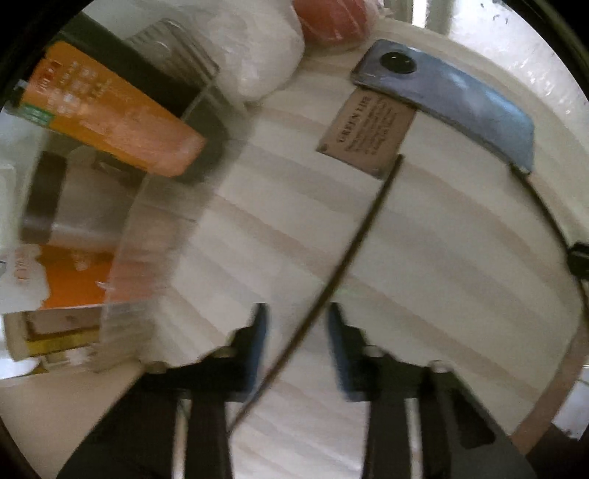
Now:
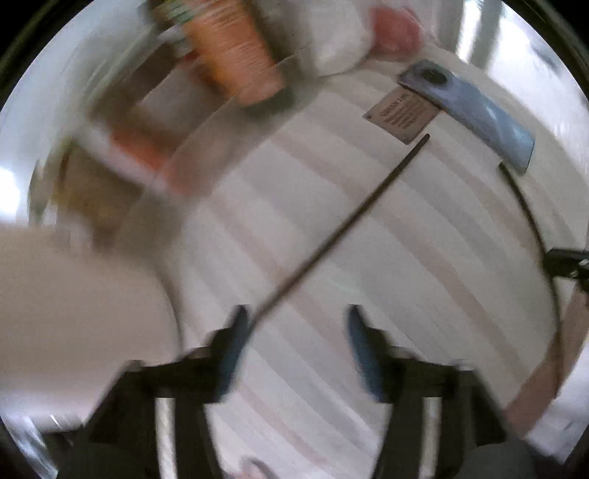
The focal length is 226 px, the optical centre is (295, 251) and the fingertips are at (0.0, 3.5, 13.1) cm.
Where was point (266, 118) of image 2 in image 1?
[199, 181]
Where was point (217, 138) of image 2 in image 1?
[152, 228]
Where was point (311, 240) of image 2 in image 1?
[285, 335]
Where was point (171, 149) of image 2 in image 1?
[108, 261]
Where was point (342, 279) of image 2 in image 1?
[326, 362]
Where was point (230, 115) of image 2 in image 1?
[158, 192]
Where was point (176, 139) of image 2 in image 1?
[107, 249]
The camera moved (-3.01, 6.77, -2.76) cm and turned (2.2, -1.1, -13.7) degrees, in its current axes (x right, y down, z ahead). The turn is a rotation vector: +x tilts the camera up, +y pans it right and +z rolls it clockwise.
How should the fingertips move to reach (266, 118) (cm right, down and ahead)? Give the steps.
In image 1: (199, 181)
Lens distortion: too large to triangulate
Depth by eye ~ 19.9 cm
Right of the camera ~ -3.0 cm
Down from the camera ~ -13.5 cm
Offset = (right, down, depth) - fingertips = (-3.0, -13.5, 19.9) - (0.0, 3.5, 13.1) = (-3.0, -17.0, 6.8) cm
Would the fingertips close on that exact spot? no
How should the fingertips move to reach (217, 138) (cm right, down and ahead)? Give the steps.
In image 1: (152, 228)
Lens distortion: too large to triangulate
Depth by eye ~ 18.5 cm
Right of the camera ~ -7.4 cm
Down from the camera ~ -10.6 cm
Offset = (right, down, depth) - fingertips = (-7.4, -10.6, 18.5) - (0.0, 3.5, 13.1) = (-7.4, -14.1, 5.4) cm
Would the fingertips close on that exact spot? no
